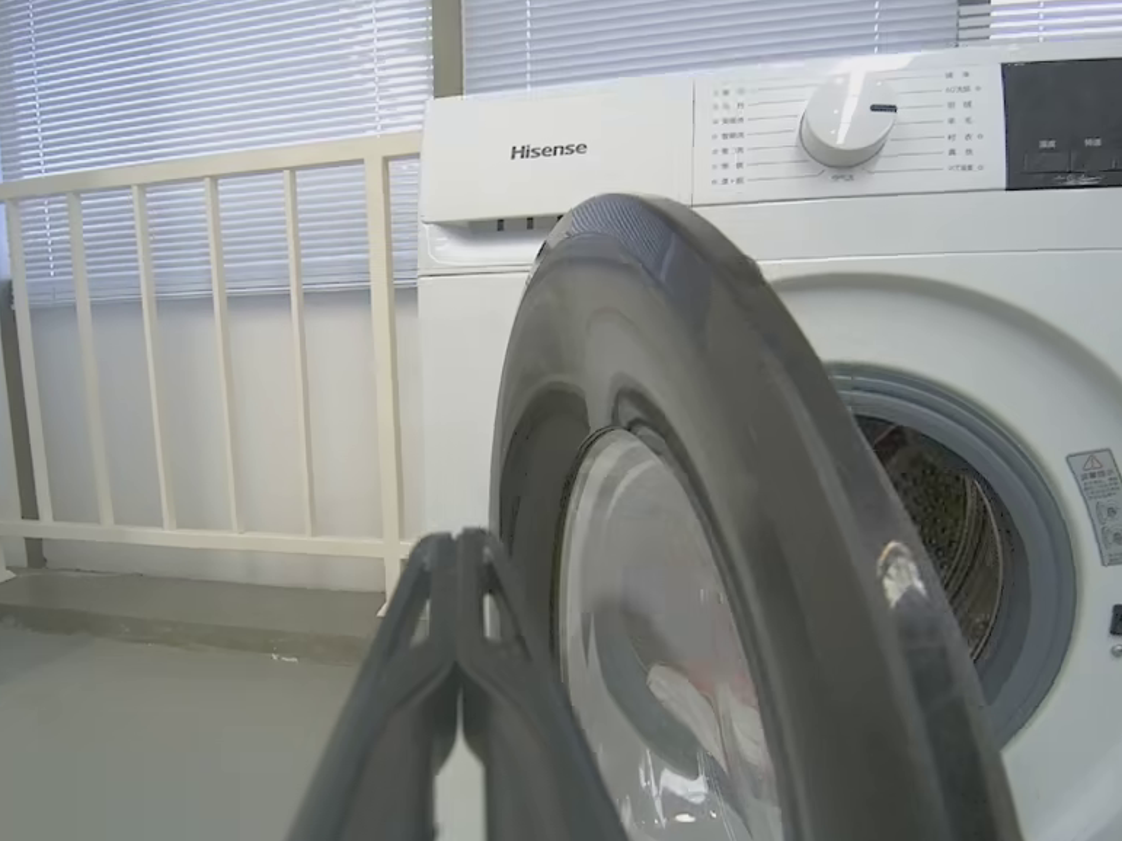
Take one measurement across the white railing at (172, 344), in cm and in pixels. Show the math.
True size ~ 76.4 cm
Opposite edges: (171, 546), (173, 162)
Size in pixels = sqrt((173 - 171)**2 + (546 - 162)**2) = 384 px
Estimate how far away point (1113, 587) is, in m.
0.427
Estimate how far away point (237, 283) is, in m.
1.334
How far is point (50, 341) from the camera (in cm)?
151.4
